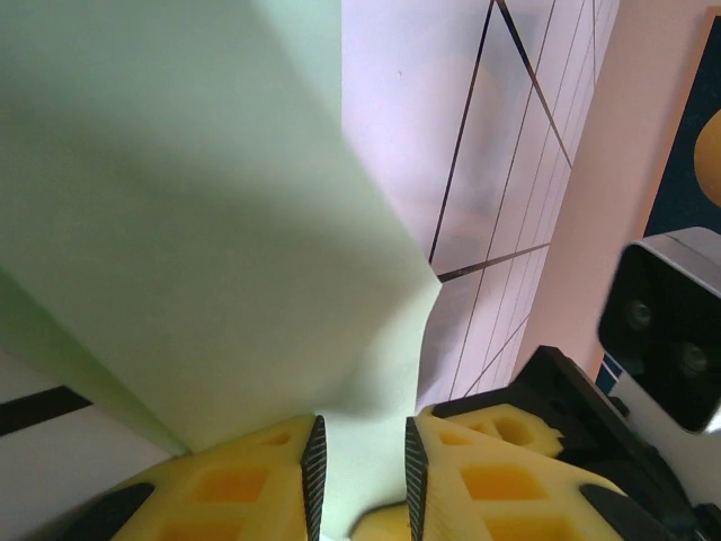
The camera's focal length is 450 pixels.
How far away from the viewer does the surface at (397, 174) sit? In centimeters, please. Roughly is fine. Roughly 12 cm.
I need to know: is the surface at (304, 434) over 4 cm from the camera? Yes
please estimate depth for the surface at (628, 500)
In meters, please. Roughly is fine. 0.06 m from the camera.
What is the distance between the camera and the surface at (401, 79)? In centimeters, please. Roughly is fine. 11 cm.
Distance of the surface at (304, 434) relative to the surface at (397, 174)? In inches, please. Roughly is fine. They're about 3 in apart.
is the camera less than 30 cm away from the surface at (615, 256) No
